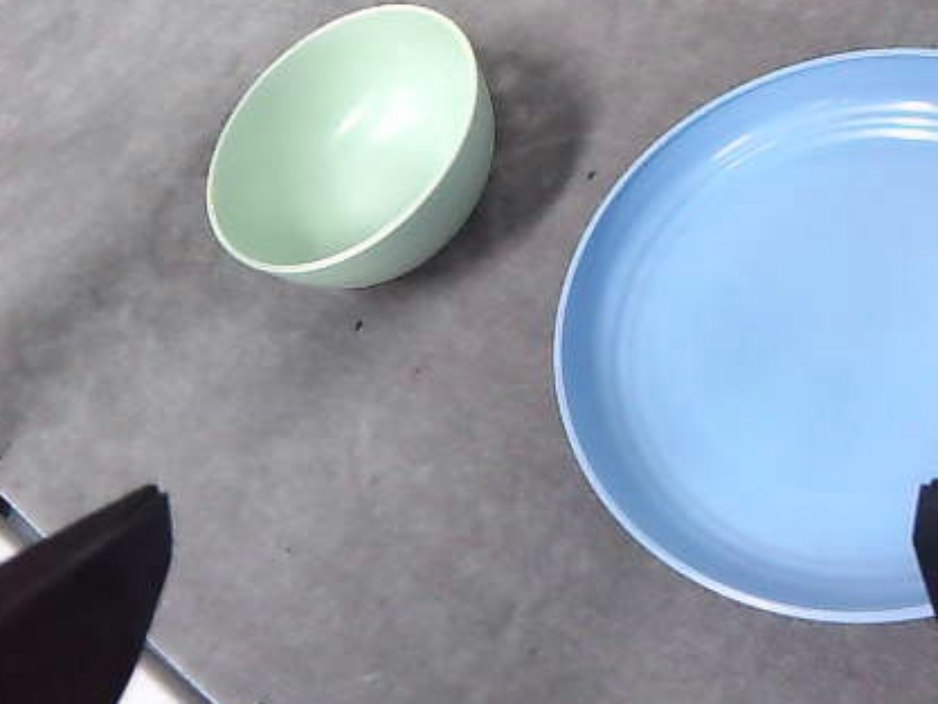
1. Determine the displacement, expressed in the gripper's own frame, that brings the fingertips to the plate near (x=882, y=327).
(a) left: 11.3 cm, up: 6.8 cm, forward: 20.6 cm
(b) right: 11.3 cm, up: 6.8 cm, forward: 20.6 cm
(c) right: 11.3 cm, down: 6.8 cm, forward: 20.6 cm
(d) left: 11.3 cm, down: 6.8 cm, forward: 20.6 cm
c
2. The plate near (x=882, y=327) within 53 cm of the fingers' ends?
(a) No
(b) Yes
b
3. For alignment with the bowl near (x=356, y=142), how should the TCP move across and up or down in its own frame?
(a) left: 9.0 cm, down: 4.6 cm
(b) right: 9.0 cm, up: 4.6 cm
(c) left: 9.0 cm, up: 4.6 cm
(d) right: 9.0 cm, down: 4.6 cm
a
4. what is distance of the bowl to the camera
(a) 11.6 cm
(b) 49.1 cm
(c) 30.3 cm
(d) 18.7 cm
b
